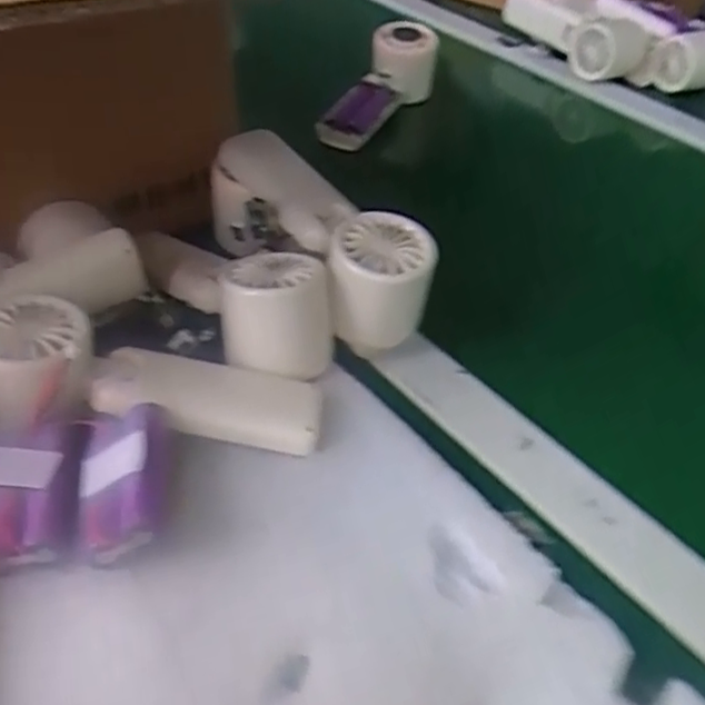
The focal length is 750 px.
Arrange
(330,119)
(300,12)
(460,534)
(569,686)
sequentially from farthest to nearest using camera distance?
(300,12) → (330,119) → (460,534) → (569,686)

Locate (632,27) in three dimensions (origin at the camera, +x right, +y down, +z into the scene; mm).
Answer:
(278, -324, 744)

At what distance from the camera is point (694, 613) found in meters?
0.324

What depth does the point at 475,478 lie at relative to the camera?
0.356 meters

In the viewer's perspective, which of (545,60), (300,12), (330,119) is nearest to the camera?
(330,119)

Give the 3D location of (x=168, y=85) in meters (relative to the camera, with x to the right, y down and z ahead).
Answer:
(-0.095, -0.138, 0.383)

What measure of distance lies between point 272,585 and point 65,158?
30.3 centimetres

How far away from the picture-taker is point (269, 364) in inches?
14.86

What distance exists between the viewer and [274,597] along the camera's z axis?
0.302 m

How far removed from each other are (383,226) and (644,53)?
0.519 meters

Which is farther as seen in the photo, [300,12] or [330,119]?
[300,12]

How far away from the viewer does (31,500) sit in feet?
0.996

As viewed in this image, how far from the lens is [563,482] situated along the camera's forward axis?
365 mm

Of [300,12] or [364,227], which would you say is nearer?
[364,227]

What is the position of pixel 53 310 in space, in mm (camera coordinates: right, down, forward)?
(-140, -20, 348)

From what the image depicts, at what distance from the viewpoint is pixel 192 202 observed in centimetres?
46.3

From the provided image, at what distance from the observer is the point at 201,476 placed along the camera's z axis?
33.2cm

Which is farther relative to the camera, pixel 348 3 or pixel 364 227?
pixel 348 3

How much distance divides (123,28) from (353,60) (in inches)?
21.46

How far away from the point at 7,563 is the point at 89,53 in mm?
216

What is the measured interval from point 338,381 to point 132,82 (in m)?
0.182

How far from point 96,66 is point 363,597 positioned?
0.264 m

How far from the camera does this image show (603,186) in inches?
34.17
